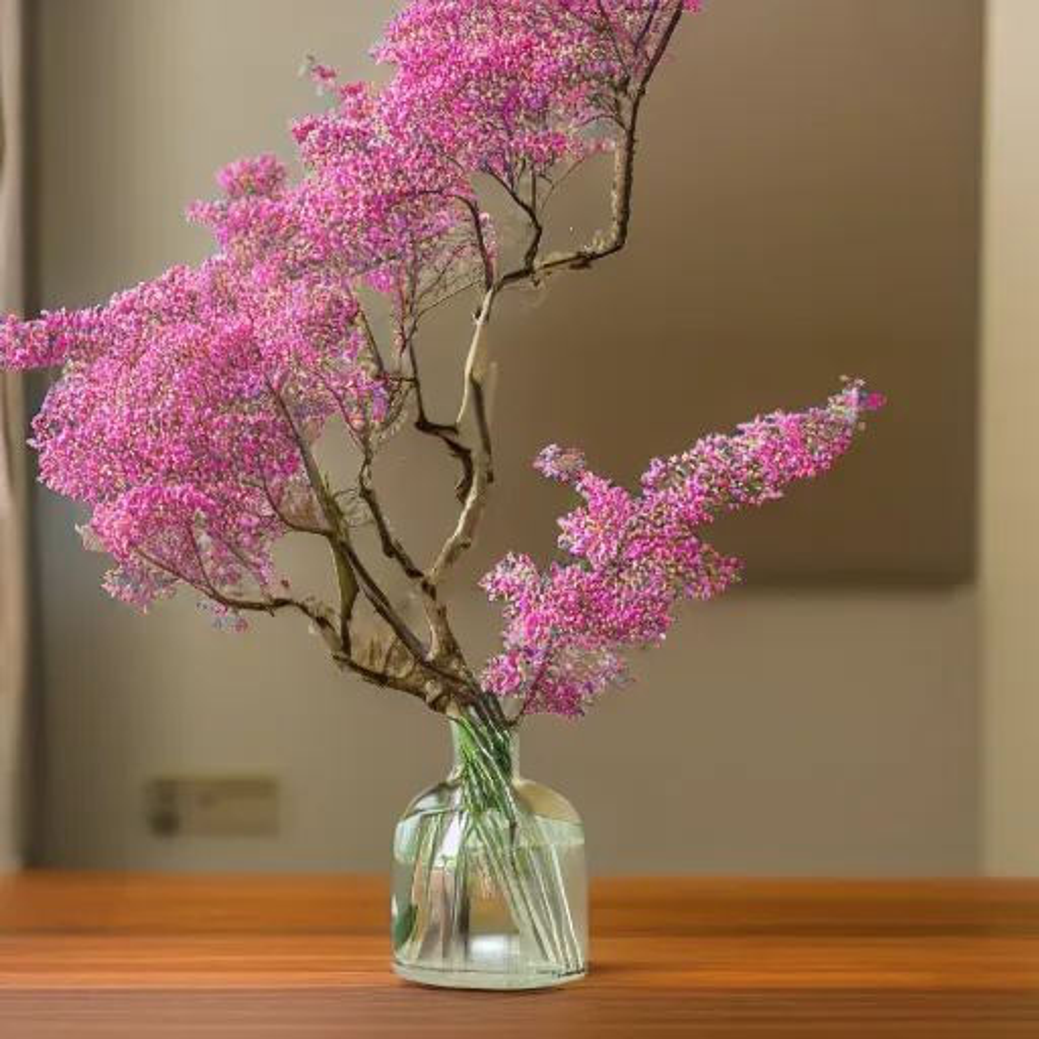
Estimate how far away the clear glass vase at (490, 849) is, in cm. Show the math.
Edges: (471, 709), (471, 989)
Real span ≈ 19.6 cm
Apparent span = 989 − 709 = 280 px
Focal length ≈ 1510 px
Distance from the camera = focal length × real span ÷ apparent span = 1510 × 19.6 ÷ 280 = 105.7 cm
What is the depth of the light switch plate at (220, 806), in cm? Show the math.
Edges: (145, 806), (279, 806)
Real span ≈ 14.0 cm
Apparent span = 279 − 145 = 134 px
Distance from the camera = focal length × real span ÷ apparent span = 1510 × 14.0 ÷ 134 = 157.8 cm
